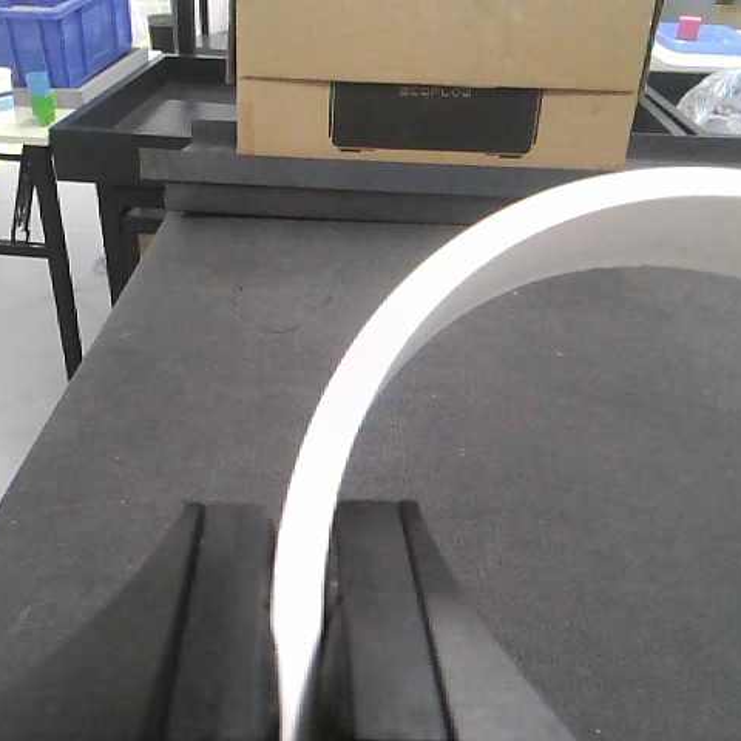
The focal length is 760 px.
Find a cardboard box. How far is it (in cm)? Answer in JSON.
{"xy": [443, 79], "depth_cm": 94.5}
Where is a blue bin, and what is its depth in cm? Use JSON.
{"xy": [13, 34], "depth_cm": 167.3}
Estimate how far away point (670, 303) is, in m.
0.82
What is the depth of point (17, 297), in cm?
266.2
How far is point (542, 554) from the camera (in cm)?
50.4
